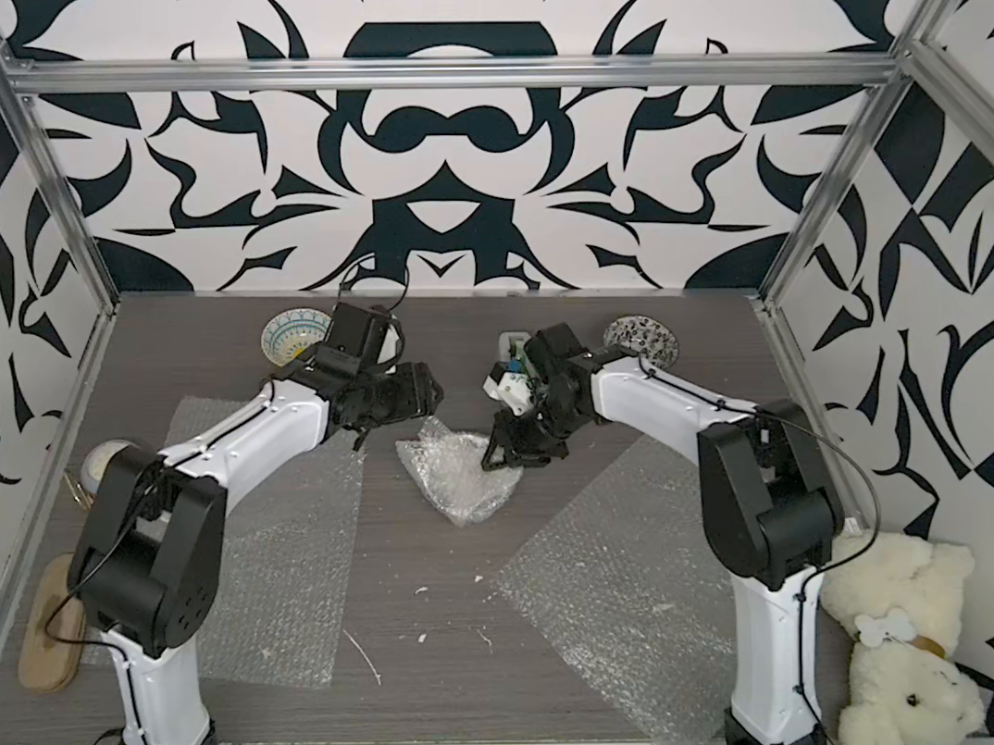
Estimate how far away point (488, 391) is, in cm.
96.9
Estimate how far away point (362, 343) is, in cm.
74.6
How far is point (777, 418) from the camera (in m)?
0.572
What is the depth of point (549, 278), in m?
1.253
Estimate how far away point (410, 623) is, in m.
0.868
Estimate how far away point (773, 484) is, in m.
0.593
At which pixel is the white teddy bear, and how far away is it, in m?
(871, 585), 0.831 m
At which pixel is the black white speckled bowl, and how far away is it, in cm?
(646, 336), 113.3 cm
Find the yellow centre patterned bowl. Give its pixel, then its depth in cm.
(287, 334), 113.3 cm
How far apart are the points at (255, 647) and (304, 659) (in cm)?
6.1
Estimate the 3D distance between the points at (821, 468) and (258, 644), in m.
0.643
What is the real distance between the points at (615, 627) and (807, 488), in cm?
37.6
